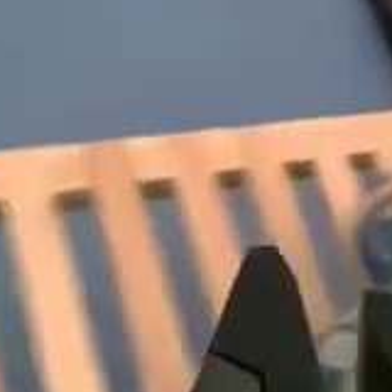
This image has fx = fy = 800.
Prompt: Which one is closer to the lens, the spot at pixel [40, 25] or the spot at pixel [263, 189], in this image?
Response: The spot at pixel [263, 189]

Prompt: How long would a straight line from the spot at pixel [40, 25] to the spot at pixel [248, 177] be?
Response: Around 9.3 inches

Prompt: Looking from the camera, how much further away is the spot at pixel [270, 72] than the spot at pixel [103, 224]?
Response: Around 10.0 inches

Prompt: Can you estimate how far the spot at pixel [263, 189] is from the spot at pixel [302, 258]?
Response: Around 1.1 inches

